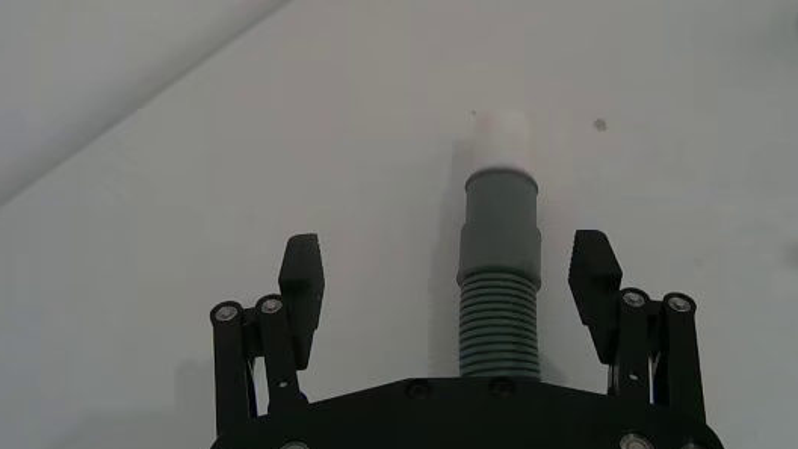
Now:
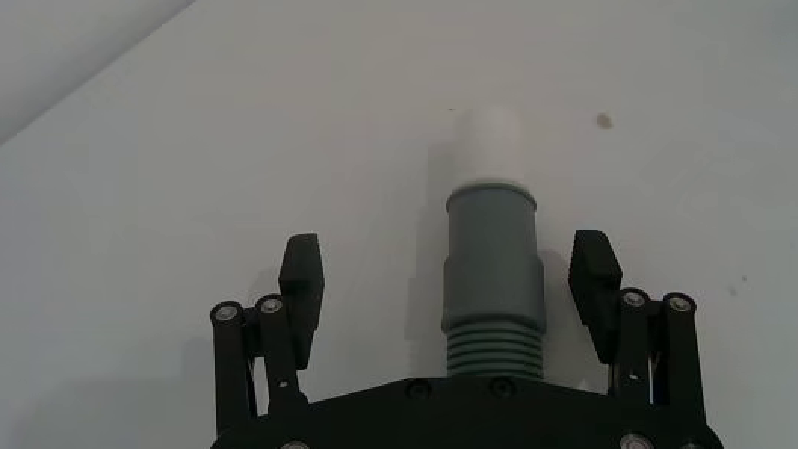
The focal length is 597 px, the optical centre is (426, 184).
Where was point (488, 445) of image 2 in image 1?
on the gripper
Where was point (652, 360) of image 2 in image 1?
on the gripper
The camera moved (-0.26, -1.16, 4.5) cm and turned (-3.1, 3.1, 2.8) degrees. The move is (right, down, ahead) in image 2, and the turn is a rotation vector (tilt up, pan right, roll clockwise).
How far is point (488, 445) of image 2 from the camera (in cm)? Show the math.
Match in image 1: it moves with the camera, so can't triangulate
Estimated depth ≈ 10.4 cm
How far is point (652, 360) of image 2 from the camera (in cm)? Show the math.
Match in image 1: it moves with the camera, so can't triangulate
Estimated depth ≈ 14.1 cm
